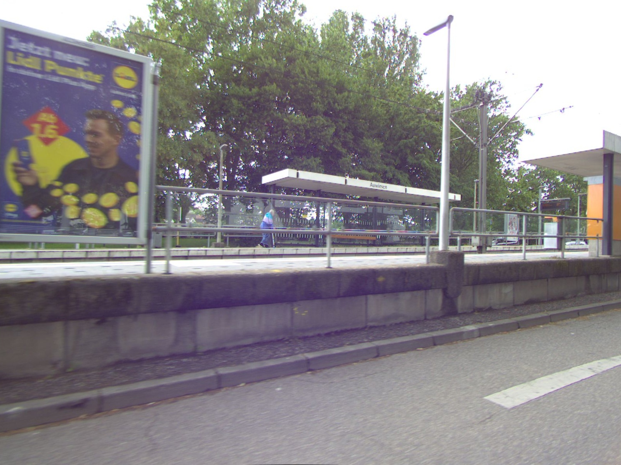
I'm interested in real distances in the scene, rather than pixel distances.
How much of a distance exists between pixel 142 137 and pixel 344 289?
9.83ft

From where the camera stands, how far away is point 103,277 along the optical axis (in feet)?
11.5

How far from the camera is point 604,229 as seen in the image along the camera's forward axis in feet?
31.5

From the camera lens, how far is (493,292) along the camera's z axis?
6941 millimetres

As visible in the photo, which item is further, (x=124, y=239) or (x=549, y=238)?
(x=549, y=238)

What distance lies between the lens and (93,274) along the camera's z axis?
3.52m

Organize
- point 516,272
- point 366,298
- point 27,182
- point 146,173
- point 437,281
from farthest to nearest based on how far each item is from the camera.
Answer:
point 516,272 > point 437,281 > point 366,298 > point 146,173 > point 27,182

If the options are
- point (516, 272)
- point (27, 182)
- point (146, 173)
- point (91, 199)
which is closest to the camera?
point (27, 182)

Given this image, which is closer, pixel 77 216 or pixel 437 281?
pixel 77 216

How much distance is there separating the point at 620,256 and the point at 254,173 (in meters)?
22.0

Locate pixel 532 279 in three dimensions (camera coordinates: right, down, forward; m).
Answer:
(4.33, 0.88, 7.63)

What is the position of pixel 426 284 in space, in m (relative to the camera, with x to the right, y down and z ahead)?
(1.76, 0.77, 5.88)

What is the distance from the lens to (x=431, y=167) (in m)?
33.8

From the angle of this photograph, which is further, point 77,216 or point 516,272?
point 516,272

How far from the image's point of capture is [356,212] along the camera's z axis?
119ft

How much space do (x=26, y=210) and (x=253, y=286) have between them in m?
2.26

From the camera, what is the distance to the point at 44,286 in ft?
10.7

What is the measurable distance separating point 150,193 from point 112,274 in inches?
34.1

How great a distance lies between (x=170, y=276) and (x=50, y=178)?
1378 mm

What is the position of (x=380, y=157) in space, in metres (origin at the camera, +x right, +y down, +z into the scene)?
(6.07, -6.36, 33.78)

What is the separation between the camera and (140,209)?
3.83m

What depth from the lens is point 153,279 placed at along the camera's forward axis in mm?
3731

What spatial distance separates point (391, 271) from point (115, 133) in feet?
12.6
